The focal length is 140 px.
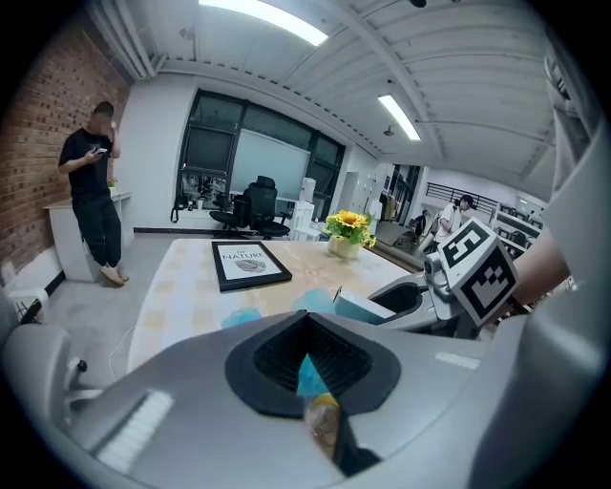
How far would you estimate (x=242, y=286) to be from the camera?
0.245m

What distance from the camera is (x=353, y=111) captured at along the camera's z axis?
2.222 metres

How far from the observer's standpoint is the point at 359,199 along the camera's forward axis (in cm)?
349.9

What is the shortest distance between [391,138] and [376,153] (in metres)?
0.962

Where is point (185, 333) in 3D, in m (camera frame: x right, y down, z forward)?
(-0.149, 0.118, 0.132)

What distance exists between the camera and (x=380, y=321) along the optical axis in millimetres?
150

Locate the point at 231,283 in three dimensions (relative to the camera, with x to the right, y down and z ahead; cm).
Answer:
(-12.8, 7.6, 23.6)

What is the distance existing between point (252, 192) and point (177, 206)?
1.430 metres

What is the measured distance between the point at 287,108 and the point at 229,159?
1535 mm

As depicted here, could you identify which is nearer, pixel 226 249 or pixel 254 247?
pixel 226 249

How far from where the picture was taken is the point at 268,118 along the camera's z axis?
2.444m

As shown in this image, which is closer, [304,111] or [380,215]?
[304,111]

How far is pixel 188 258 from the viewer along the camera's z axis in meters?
0.281

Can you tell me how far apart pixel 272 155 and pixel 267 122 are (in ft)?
2.357

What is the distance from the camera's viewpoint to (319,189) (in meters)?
3.819

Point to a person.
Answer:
(91,182)

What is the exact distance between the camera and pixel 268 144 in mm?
2665

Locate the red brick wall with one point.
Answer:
(38, 163)

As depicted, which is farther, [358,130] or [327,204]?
[327,204]
